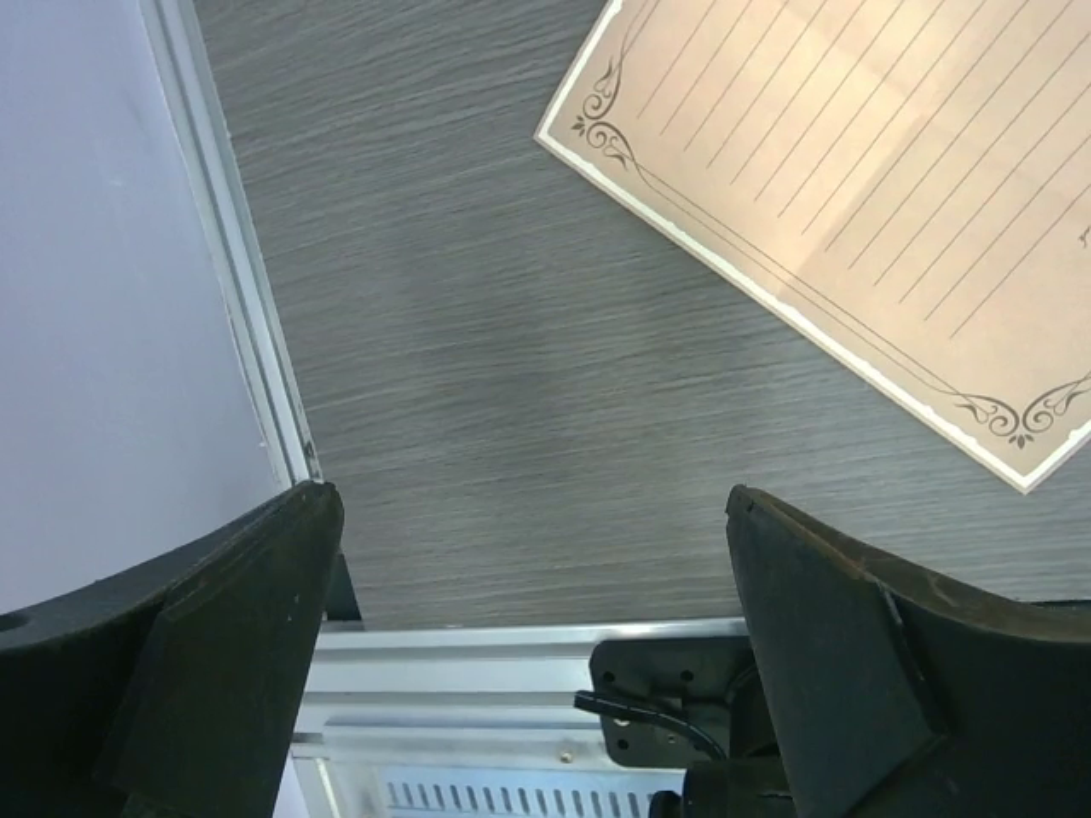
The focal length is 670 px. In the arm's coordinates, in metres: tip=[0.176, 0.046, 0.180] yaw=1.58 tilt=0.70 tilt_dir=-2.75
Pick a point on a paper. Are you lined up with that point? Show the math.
Paper: at (873, 162)
Going straight down, the gripper lands at: (644, 368)
Error right in the picture ≈ 0.088 m
Error up in the picture ≈ 0.087 m
Picture right, in the arm's axes = (cos(yaw), sin(yaw)) = (cos(1.58), sin(1.58)) = (-0.009, 1.000)
Picture up, in the arm's axes = (-sin(yaw), cos(yaw)) = (-1.000, -0.009)
Move = error right · picture right + error up · picture up = 0.088 · (-0.009, 1.000) + 0.087 · (-1.000, -0.009) = (-0.088, 0.087) m
Goal = tip + move = (0.176, 0.046) + (-0.088, 0.087) = (0.088, 0.133) m
Distance to move = √((-0.088)² + 0.087²) = 0.124 m
Lined up (within 0.02 m)? 0.124 ≥ 0.02, so no
